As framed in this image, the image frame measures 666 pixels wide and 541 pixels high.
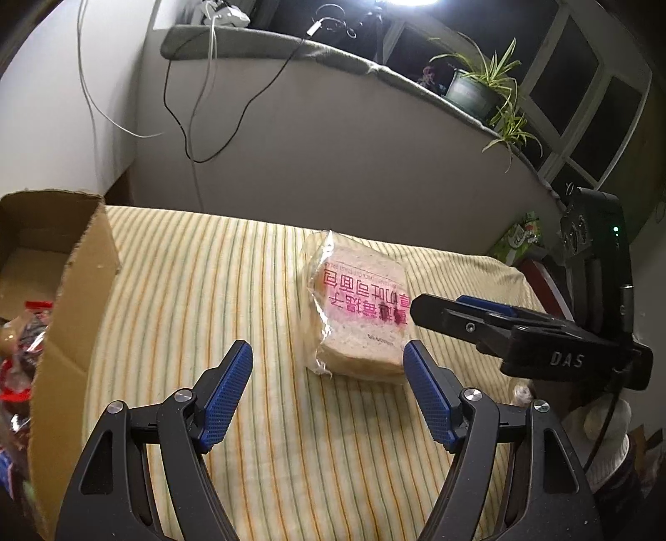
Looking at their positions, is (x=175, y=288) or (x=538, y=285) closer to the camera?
(x=175, y=288)

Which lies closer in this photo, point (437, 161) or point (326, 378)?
point (326, 378)

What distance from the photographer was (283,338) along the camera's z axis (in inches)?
6.92

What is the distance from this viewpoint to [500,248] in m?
0.814

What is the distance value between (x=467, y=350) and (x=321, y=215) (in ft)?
1.652

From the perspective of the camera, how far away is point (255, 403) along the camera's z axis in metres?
0.140

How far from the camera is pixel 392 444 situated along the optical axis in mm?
149

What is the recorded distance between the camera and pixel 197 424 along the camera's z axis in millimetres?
64

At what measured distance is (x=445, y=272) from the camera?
29.5 centimetres

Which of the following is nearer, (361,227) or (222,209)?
(222,209)

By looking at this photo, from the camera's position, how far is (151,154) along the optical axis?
424 mm

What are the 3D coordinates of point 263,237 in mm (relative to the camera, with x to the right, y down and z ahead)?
(-59, -36, 228)

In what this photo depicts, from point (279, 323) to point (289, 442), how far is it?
0.084m

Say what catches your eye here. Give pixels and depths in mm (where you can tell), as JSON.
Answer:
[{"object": "yellow striped cloth", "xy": [208, 291], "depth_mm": 175}, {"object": "open cardboard box", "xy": [71, 291]}, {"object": "green packet", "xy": [520, 246], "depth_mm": 720}, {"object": "potted plant", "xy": [479, 88], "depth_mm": 425}]

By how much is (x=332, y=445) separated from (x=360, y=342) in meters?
0.071

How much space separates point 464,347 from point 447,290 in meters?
0.073

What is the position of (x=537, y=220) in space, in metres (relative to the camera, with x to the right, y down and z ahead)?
(0.760, -0.206, 0.685)

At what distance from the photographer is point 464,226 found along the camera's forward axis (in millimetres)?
743
